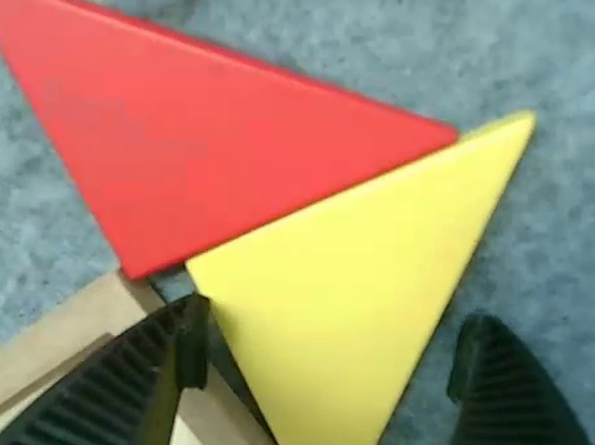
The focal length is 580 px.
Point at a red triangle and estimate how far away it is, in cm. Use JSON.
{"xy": [190, 142], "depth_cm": 10.8}
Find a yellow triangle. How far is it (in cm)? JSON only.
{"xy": [329, 297], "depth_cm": 11.2}
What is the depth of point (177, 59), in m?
0.103
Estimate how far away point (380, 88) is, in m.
0.105
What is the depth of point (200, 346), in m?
0.108
